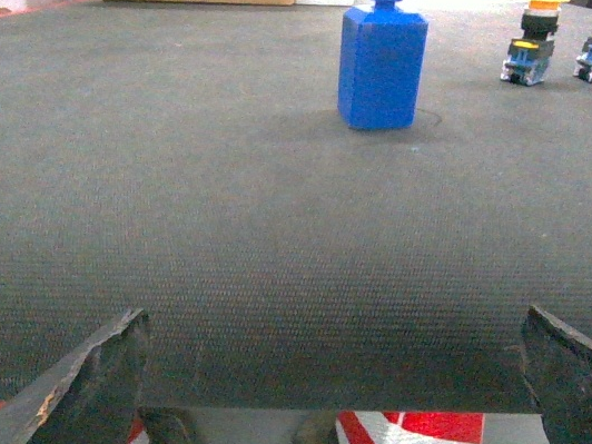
**Guess how far the point at (118, 92) is from the lens. (in metres)**
Along the camera's viewing axis, the point at (118, 92) is 0.387 metres out.

**Give the depth of the point at (348, 312) relative to the camera. (in metres)**
From the lens, the point at (348, 312) is about 0.173 metres away.

**When you look at this photo, can you tell me which of the two, the point at (178, 37) or the point at (355, 243), is positioned farther away from the camera that took it?**
Of the point at (178, 37) and the point at (355, 243), the more remote from the camera is the point at (178, 37).

**Report the depth value at the point at (343, 186). (in metres)**
Along the camera's viewing axis, the point at (343, 186) is 0.240 metres out.

